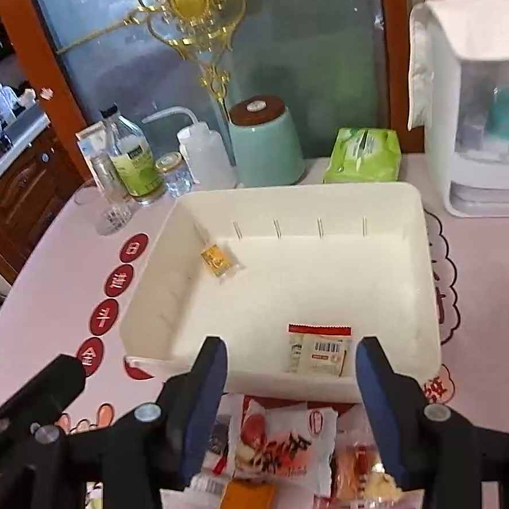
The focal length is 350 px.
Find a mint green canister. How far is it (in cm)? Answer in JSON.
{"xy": [265, 139], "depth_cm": 49.7}
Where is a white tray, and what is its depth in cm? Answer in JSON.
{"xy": [319, 253], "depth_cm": 46.2}
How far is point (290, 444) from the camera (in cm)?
26.2
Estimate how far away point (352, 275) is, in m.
0.431
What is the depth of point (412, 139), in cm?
57.2
